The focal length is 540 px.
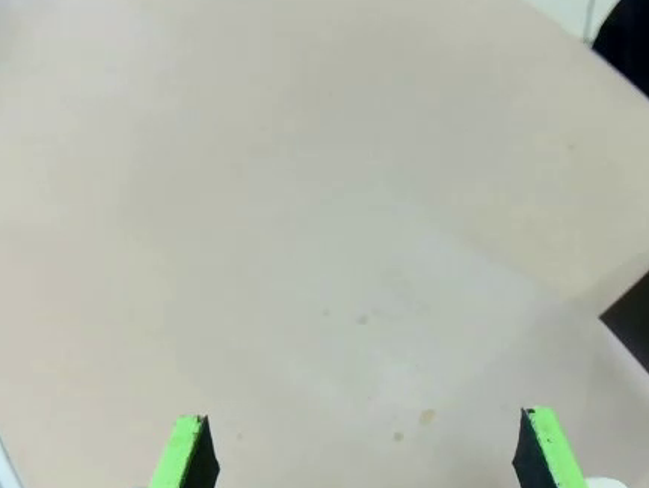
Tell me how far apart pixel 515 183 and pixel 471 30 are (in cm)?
15.9

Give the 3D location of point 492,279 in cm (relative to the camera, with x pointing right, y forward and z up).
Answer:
(11.5, 36.3, -2.3)

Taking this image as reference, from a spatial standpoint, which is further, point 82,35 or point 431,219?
point 82,35

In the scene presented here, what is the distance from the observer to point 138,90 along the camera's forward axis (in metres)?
0.486

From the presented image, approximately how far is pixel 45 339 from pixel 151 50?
0.960 ft

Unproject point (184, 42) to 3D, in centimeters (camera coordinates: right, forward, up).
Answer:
(-13.7, 50.0, 19.8)

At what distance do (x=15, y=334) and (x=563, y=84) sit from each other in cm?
50.6

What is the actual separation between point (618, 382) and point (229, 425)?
0.266 m

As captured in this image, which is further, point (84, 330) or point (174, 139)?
point (174, 139)

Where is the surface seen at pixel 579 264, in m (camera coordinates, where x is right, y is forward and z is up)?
(0.179, 0.357, -0.012)

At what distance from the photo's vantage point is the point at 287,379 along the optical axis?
360mm

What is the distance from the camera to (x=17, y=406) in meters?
0.385

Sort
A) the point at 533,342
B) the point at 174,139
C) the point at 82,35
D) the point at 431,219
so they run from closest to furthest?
the point at 533,342
the point at 431,219
the point at 174,139
the point at 82,35

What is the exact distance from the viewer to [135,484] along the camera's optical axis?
0.347m

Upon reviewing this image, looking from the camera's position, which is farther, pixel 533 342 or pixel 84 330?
pixel 84 330

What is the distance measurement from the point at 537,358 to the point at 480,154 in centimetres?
15.9

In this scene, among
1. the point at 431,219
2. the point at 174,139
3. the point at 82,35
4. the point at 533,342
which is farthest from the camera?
the point at 82,35

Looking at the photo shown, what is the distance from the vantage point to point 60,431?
14.61 inches

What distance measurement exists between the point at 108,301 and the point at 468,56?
358mm

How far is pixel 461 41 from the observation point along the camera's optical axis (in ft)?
1.469

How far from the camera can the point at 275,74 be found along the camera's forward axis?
0.463 m

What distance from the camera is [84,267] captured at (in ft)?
1.381

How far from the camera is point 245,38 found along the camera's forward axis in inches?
19.19
